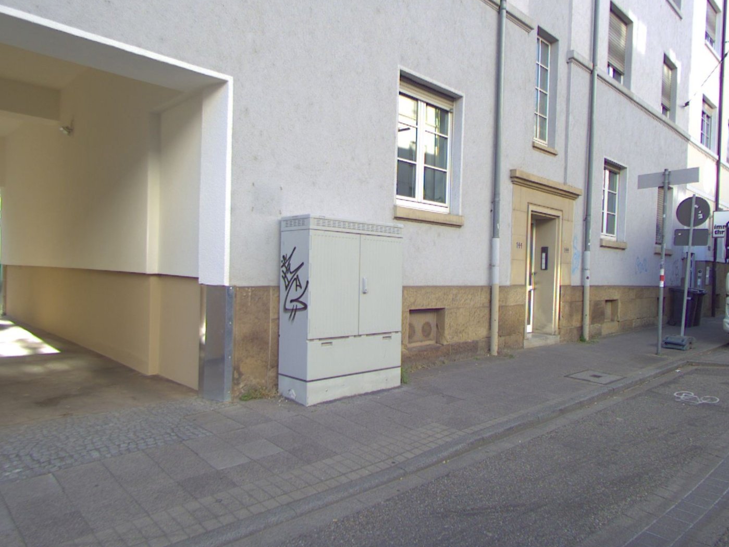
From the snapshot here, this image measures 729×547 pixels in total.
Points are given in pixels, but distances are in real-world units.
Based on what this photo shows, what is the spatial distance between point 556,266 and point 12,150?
39.5ft

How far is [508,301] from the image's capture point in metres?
8.73

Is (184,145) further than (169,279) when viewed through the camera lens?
No

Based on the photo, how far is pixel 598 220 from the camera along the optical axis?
37.2 feet

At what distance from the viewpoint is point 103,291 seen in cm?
748

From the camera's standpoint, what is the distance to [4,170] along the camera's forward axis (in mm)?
12220

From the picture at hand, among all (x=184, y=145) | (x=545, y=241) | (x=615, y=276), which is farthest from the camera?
(x=615, y=276)

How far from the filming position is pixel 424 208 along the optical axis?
708 cm

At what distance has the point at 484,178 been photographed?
26.8 feet

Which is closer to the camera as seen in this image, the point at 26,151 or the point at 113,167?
the point at 113,167

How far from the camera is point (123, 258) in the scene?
6.71m

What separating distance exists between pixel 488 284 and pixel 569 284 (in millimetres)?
2899

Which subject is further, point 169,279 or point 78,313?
point 78,313

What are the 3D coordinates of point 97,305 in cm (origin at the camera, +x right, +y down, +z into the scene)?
(-400, 46, 765)

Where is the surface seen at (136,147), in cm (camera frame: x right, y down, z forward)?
(-283, -150, 637)

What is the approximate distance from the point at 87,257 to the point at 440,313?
211 inches

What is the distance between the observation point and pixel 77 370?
6227 millimetres

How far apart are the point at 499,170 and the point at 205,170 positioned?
193 inches

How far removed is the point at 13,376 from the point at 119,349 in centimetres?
134

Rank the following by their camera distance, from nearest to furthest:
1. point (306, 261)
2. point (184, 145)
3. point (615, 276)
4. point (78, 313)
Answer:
point (306, 261), point (184, 145), point (78, 313), point (615, 276)

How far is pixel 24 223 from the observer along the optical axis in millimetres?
10754

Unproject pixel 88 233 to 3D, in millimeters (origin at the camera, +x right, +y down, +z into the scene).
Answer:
(-4172, -576, 7738)

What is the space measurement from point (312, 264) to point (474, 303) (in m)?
3.69
